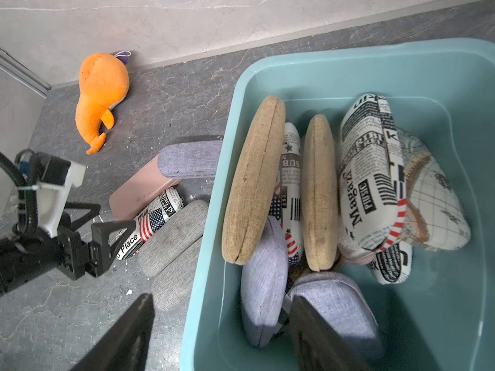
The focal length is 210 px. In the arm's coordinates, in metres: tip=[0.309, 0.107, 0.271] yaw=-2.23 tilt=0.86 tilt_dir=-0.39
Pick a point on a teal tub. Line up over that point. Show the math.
Teal tub: pixel (454, 318)
Spot straight below the gripper: (259, 286)
Gap right in the picture ≈ 0.156 m
Gap up in the picture ≈ -0.021 m
Picture right, in the arm's axes = (cos(yaw), sin(yaw)) = (cos(-2.23), sin(-2.23)) = (-0.612, -0.790)
Picture up, in the arm's axes = (-sin(yaw), cos(yaw)) = (0.790, -0.612)
Move = gap right × picture right + gap up × picture up = 0.156 × (-0.612, -0.790) + (-0.021) × (0.790, -0.612) = (-0.112, -0.110) m
Goal = tip + move = (0.309, 0.107) + (-0.112, -0.110) = (0.197, -0.003) m
Distance to move = √((-0.112)² + (-0.110)²) = 0.157 m
Already lined up (within 0.02 m)? 0.157 ≥ 0.02, so no
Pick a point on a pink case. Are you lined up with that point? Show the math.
Pink case: pixel (145, 186)
Spot straight below the gripper: (259, 286)
Gap right in the picture ≈ -0.236 m
Gap up in the picture ≈ 0.158 m
Picture right, in the arm's axes = (cos(yaw), sin(yaw)) = (cos(-2.23), sin(-2.23)) = (-0.612, -0.790)
Picture up, in the arm's axes = (-sin(yaw), cos(yaw)) = (0.790, -0.612)
Move = gap right × picture right + gap up × picture up = -0.236 × (-0.612, -0.790) + 0.158 × (0.790, -0.612) = (0.269, 0.090) m
Goal = tip + move = (0.309, 0.107) + (0.269, 0.090) = (0.578, 0.197) m
Distance to move = √(0.269² + 0.090²) = 0.284 m
Lined up (within 0.02 m)? 0.284 ≥ 0.02, so no
